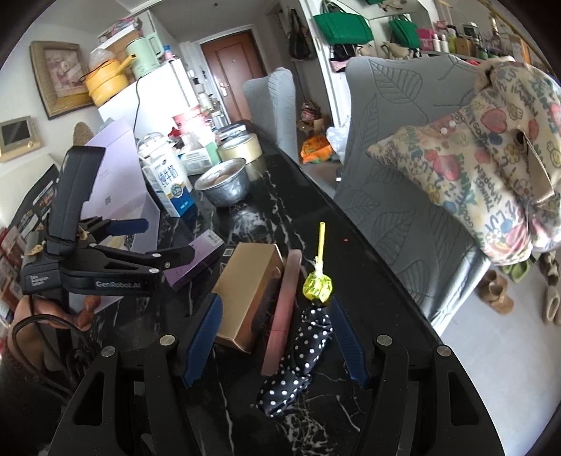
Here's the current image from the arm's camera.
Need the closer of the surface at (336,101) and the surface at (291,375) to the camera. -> the surface at (291,375)
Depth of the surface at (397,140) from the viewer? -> 0.242 m
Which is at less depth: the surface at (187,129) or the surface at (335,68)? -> the surface at (187,129)
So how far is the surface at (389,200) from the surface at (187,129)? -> 0.520 m
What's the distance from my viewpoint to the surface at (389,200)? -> 0.358 m
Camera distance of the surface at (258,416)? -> 0.129 m
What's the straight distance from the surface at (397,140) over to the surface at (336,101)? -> 1.784 m
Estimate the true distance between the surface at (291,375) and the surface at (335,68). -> 1.990 m
